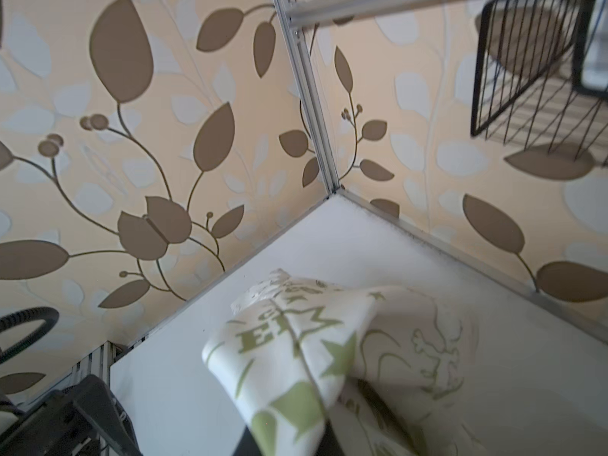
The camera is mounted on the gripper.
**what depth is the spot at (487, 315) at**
43.7 cm

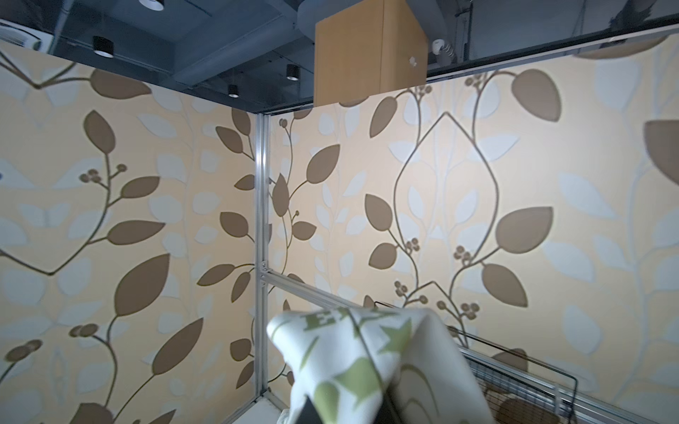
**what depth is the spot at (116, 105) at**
54.8 cm

